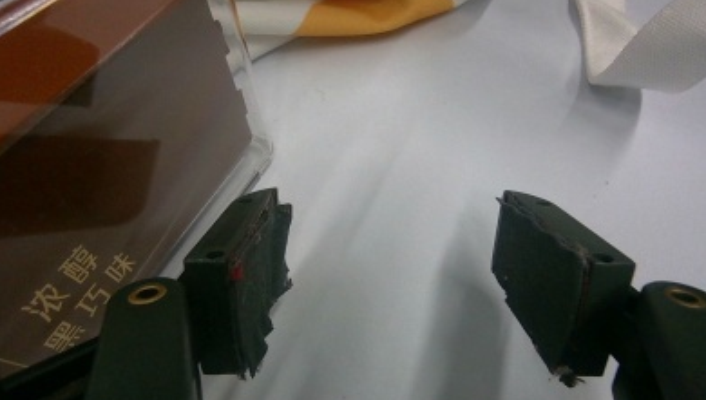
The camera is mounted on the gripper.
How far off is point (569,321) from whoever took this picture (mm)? 62mm
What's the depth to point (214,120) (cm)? 11.0cm
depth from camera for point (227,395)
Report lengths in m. 0.097m
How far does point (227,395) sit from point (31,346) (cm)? 4.3cm
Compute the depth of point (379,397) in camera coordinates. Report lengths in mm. 96mm
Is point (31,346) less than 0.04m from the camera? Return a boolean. False
